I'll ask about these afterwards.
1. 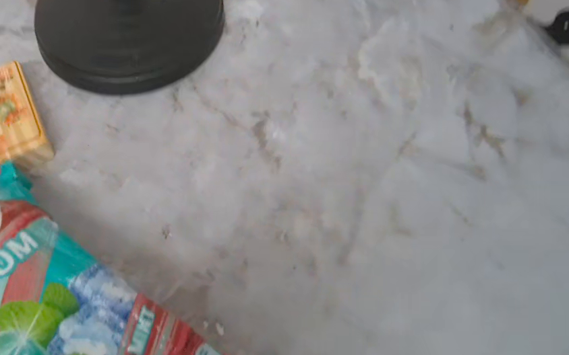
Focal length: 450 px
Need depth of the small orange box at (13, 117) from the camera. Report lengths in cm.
20.3 cm

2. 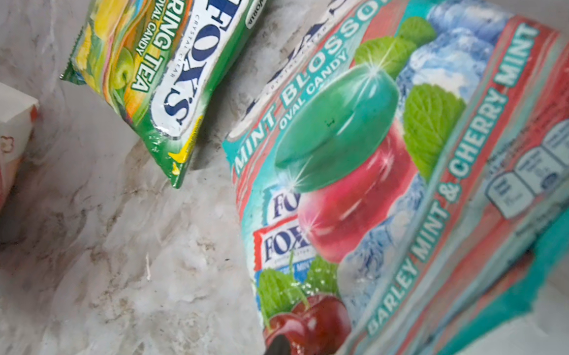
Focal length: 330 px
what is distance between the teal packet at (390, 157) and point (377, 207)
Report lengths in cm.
1.4 cm

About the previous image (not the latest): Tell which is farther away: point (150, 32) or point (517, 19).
point (517, 19)

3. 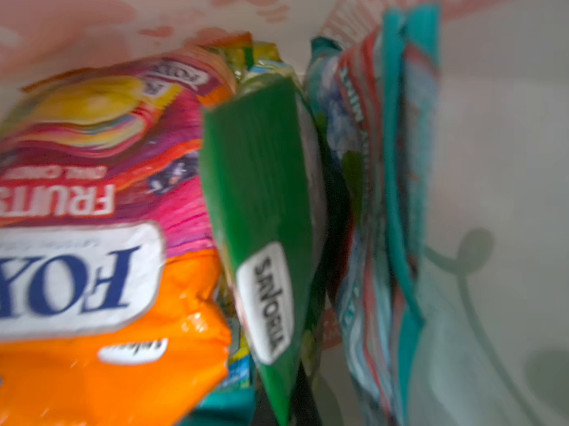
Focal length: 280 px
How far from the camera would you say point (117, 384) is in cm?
7.9 cm

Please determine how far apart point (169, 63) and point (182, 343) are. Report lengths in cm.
11.0 cm

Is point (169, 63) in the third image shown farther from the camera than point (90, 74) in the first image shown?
no

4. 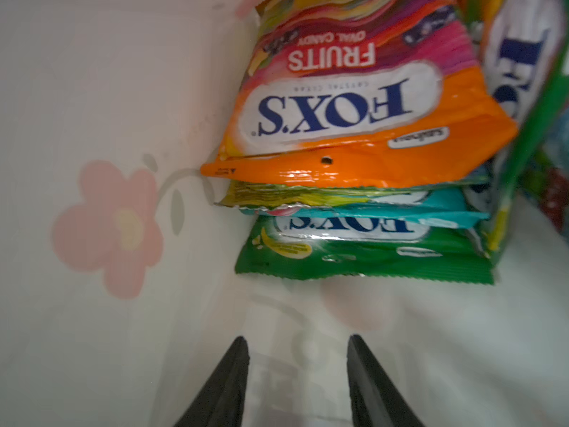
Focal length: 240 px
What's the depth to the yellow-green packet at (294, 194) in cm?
14.0 cm

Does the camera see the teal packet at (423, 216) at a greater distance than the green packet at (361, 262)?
no

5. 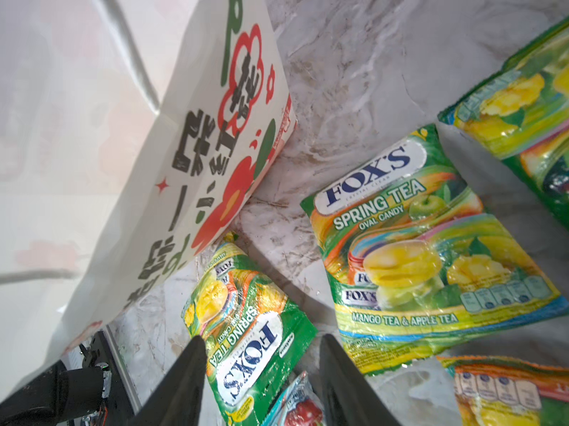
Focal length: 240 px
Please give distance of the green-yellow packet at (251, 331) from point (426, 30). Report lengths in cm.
34.6 cm

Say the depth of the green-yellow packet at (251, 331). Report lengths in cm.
24.4 cm

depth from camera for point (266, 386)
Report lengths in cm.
22.1 cm

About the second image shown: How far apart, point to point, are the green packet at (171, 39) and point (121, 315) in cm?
18.4 cm

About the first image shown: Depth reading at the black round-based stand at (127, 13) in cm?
23.9 cm

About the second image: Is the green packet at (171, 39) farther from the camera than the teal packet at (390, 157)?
yes

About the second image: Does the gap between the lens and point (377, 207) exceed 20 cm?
no

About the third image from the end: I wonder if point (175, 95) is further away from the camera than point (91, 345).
yes

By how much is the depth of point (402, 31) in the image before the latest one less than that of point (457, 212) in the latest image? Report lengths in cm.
6.3 cm

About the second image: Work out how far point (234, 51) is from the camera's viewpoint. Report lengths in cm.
18.8 cm

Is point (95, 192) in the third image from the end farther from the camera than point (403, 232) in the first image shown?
no

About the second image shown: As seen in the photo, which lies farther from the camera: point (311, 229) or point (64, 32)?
point (64, 32)

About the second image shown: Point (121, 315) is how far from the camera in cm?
26.5 cm

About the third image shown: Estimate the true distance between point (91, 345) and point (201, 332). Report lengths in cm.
3.3 cm

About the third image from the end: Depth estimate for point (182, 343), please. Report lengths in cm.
8.1 cm

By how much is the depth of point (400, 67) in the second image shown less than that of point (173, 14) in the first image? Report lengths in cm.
14.7 cm

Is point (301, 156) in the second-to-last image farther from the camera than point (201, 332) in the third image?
yes

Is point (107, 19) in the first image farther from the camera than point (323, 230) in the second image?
yes

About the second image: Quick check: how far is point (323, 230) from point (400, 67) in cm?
5.4 cm

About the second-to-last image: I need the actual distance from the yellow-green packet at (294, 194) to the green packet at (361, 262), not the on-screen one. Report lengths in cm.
5.6 cm

